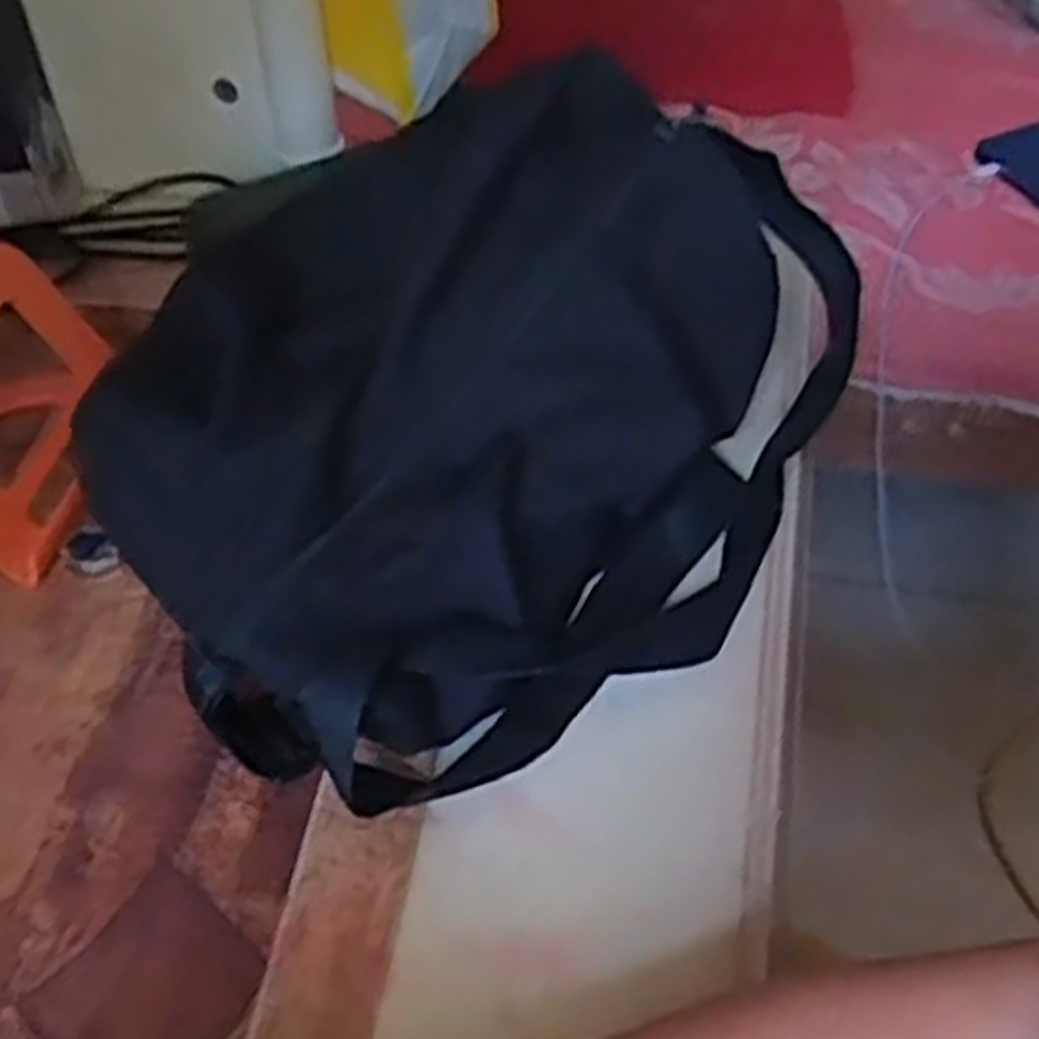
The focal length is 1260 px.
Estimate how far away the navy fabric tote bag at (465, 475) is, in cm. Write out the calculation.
Endpoints: (165, 614), (830, 229)
Real size: about 31.6 cm
Size in pixels = sqrt((830 - 165)^2 + (614 - 229)^2) = 768 px
Distance from the camera = focal length * real size / size in pixels = 1260 * 31.6 / 768 = 51.8 cm
